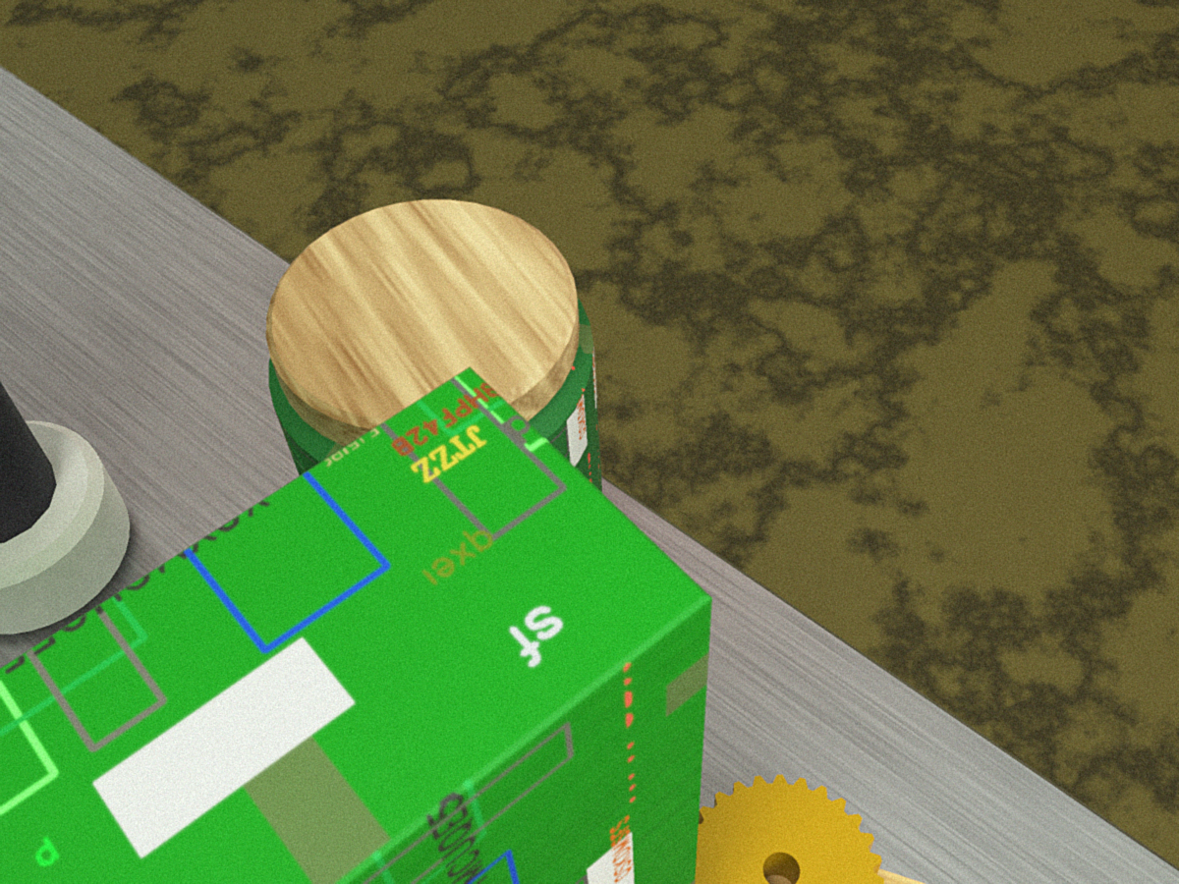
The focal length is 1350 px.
Can you tell me whether pixel <268, 151> or pixel <555, 665> is closer to the camera?
=> Pixel <555, 665>.
I'd like the distance from the camera to pixel <317, 775>. A rough figure will do.
=> About 184 millimeters.
Is pixel <489, 361> less than 500 millimeters away from where the picture was taken? Yes or no?
=> Yes.
Quick one: depth of pixel <894, 430>? A rough figure will do.
=> About 1391 millimeters.
